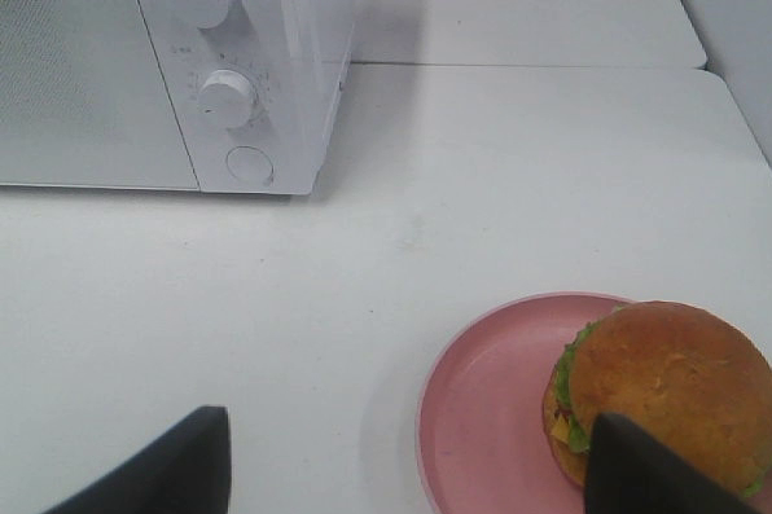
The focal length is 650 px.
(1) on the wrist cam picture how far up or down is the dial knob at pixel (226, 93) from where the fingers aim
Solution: In the wrist camera image, the vertical offset of the dial knob at pixel (226, 93) from the gripper's pointing line is 3.7 cm up.
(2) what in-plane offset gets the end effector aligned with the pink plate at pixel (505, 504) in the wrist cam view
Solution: For the TCP to aim directly at the pink plate, the required in-plane correction is 5.2 cm to the right and 15.8 cm down.
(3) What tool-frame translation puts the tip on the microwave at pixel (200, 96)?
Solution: The TCP reaches the microwave after a tool-frame translation of 14.0 cm to the left, 3.5 cm up and 36.6 cm forward.
